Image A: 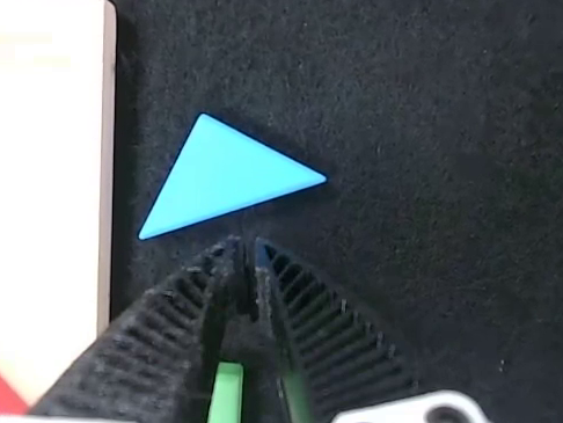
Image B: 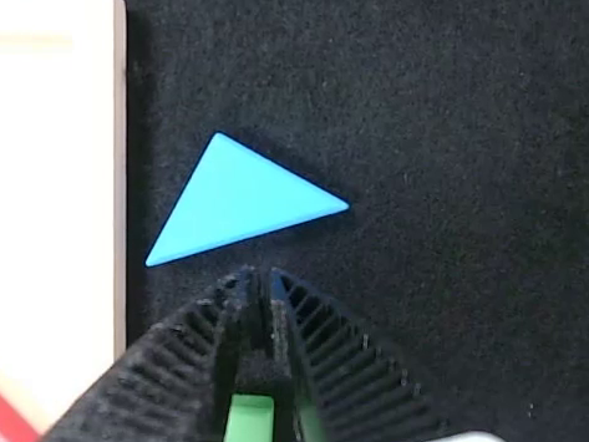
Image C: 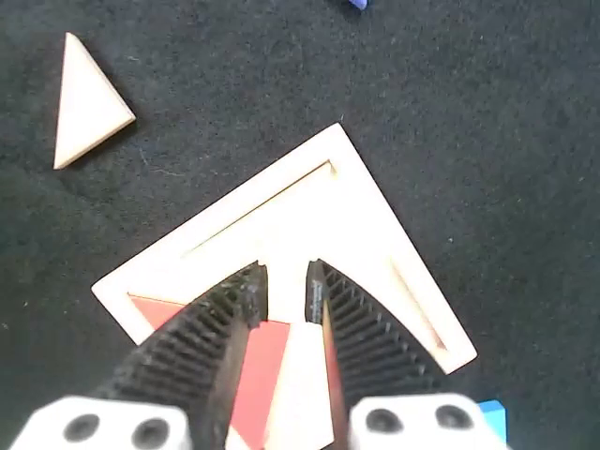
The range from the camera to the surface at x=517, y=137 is 17.5 cm.
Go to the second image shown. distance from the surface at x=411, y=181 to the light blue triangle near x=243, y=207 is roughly 4.1 cm
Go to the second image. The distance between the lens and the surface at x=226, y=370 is 10.7 cm.
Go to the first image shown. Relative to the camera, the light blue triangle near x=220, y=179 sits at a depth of 12.6 cm.
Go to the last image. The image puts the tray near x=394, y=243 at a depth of 18.0 cm.
